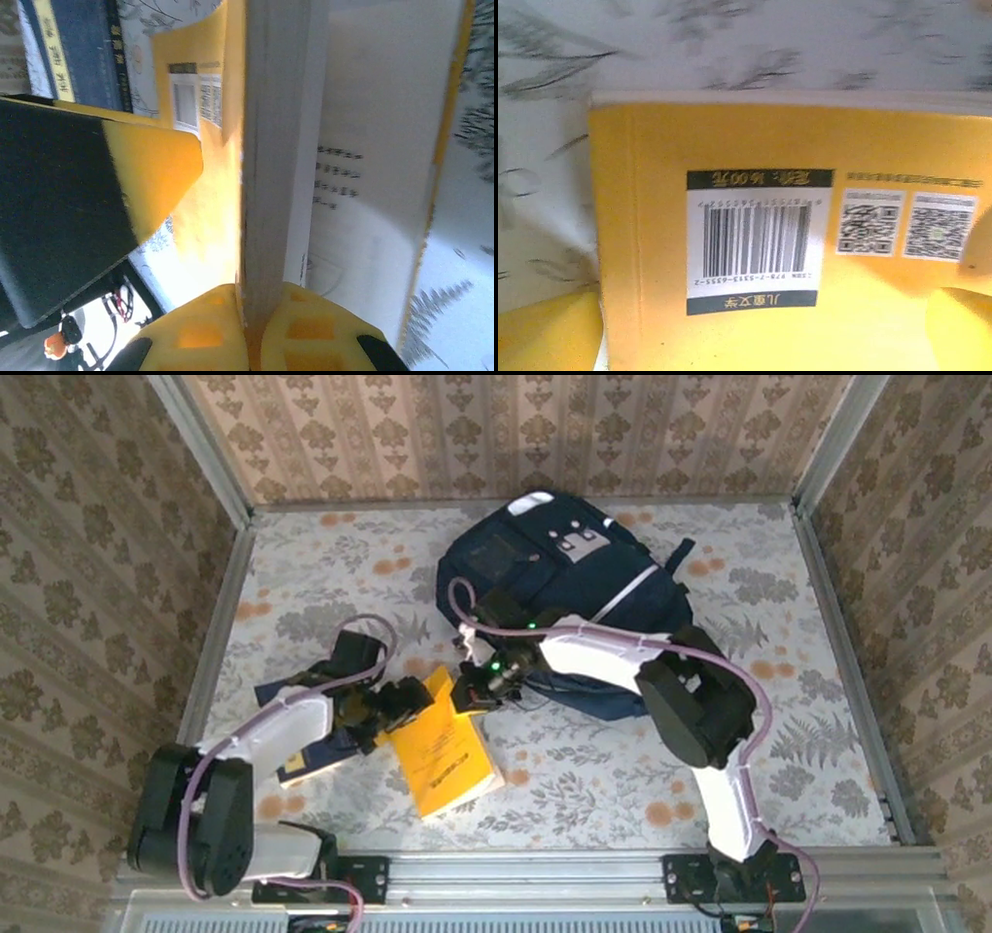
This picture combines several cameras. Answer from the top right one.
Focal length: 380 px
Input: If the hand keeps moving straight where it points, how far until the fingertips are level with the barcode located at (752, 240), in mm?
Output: 8 mm
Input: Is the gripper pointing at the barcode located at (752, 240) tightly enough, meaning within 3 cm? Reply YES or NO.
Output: YES
